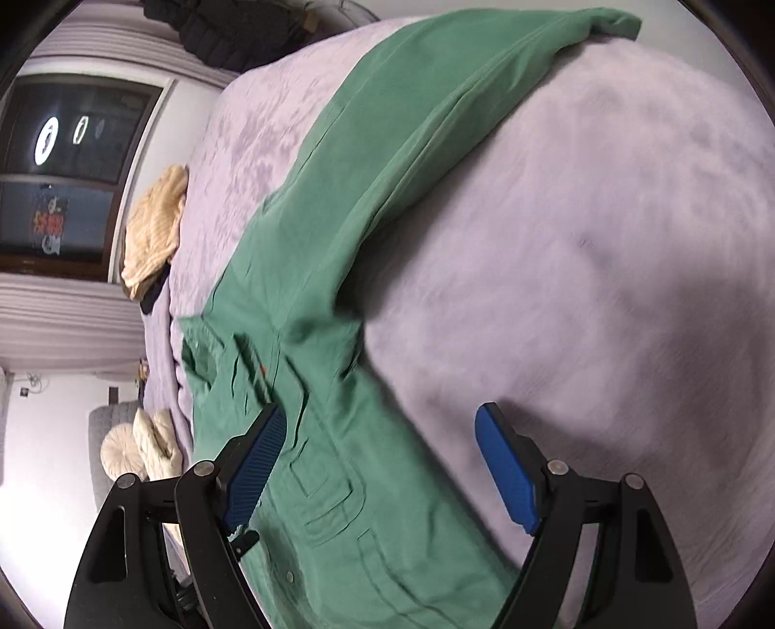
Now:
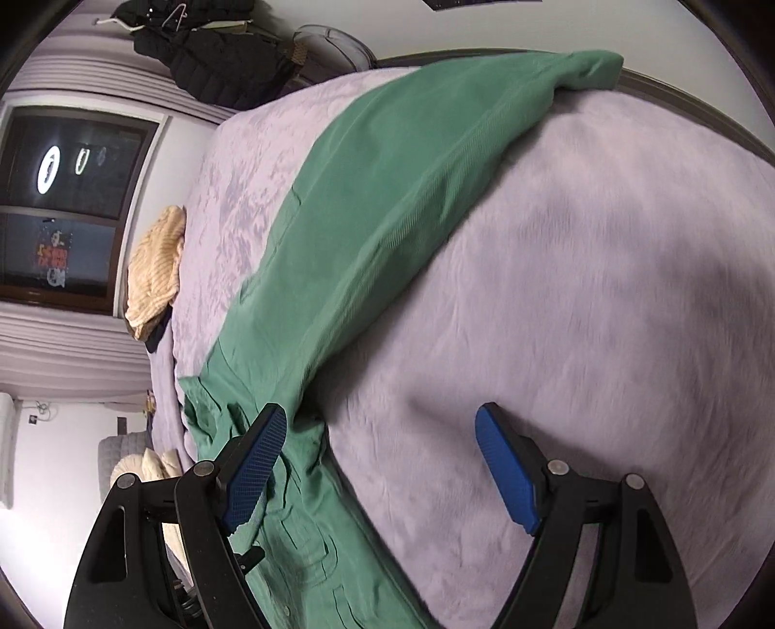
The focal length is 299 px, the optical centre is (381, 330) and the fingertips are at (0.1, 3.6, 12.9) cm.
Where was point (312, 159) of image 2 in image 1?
[359, 70]
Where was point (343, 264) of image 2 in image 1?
[396, 146]
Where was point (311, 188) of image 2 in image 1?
[358, 91]
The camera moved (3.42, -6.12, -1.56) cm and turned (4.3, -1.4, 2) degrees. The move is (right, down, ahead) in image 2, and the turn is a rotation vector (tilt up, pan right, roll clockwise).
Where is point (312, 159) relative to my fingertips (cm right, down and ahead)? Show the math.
Same point in image 1: (359, 70)
Lens distortion: too large to triangulate
Depth ≈ 20.9 cm
Right of the camera ≈ -5.5 cm
Down from the camera ≈ -13.8 cm
From the fingertips = (right, down, depth) − fingertips = (-5.5, -13.8, 20.9) − (0.1, 3.6, 12.9) = (-5.6, -17.4, 8.0) cm
Would closing now pinch that exact spot? no
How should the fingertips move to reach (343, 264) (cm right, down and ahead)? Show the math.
Same point in image 1: (396, 146)
Lens distortion: too large to triangulate
Depth ≈ 17.3 cm
Right of the camera = (x − centre x) × depth / focal length = (343 − 381) × 17.3 / 299 = -2.2 cm
Down from the camera = (y − centre y) × depth / focal length = (264 − 330) × 17.3 / 299 = -3.8 cm
From the fingertips = (right, down, depth) − fingertips = (-2.2, -3.8, 17.3) − (0.1, 3.6, 12.9) = (-2.3, -7.4, 4.4) cm
Would closing now pinch that exact spot? no
